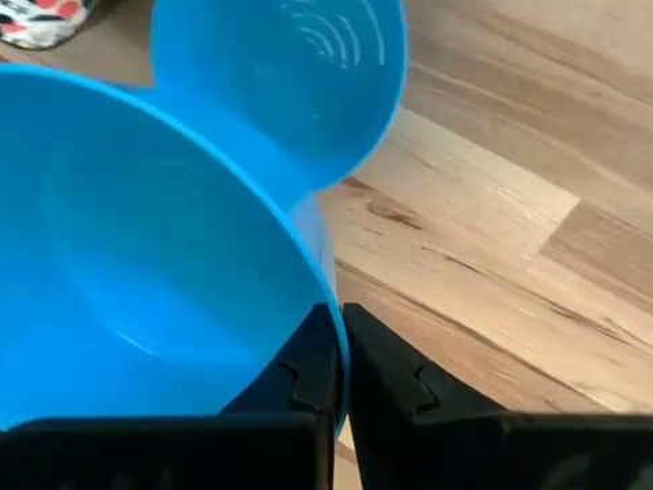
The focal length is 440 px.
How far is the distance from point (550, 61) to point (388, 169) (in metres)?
0.084

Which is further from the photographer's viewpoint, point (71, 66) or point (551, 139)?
point (71, 66)

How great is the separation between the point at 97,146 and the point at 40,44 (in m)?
0.140

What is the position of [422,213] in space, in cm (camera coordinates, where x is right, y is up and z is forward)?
(5.0, 1.7, 23.6)

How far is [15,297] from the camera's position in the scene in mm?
130

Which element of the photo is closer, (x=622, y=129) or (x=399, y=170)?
(x=622, y=129)

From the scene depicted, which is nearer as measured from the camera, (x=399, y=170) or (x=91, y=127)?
(x=91, y=127)

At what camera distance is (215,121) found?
93 millimetres

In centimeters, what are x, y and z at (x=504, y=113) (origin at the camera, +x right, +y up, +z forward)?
(8.1, 6.0, 20.7)

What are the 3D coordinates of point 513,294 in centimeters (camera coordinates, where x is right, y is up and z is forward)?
(9.7, -2.6, 23.5)

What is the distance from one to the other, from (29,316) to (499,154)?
8.04 inches

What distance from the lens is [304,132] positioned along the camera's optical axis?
0.234 m

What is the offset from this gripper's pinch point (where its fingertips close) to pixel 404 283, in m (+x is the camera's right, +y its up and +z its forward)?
(0.040, -0.003, 0.145)

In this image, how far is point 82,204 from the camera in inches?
5.32

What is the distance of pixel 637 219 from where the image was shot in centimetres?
20.5

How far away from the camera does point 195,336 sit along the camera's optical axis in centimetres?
15.2

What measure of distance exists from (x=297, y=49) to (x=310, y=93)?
22 millimetres

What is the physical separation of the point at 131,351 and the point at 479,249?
0.173 metres

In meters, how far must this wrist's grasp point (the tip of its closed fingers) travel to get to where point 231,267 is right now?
0.048

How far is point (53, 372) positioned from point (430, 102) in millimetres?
193

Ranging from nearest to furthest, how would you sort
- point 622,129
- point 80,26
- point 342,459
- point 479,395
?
point 479,395
point 622,129
point 80,26
point 342,459

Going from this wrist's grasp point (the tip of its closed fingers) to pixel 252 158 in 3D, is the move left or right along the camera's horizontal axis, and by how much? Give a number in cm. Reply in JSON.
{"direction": "left", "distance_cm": 1.9}

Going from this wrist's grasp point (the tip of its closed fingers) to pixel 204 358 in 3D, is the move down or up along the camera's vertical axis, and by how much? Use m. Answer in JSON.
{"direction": "down", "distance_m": 0.021}

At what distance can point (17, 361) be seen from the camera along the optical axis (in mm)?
129

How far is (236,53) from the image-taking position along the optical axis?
0.221 meters

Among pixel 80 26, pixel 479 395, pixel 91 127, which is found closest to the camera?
pixel 479 395

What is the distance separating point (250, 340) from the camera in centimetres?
14.7
